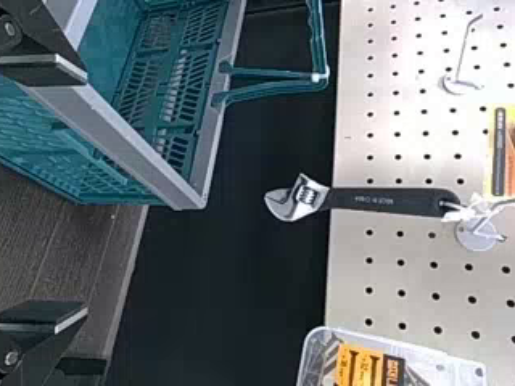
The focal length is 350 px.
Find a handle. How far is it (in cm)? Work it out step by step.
Location: (398, 201)
Edge pixels: (324, 202), (459, 202)
Span in the image = 459 - 324 = 135 px
Real span ~ 11.7 cm
Distance = focal length * real span / span in the image = 350 * 11.7 / 135 = 30.3 cm
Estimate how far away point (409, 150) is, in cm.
39.3
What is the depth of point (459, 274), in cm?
32.8
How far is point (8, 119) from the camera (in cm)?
24.4
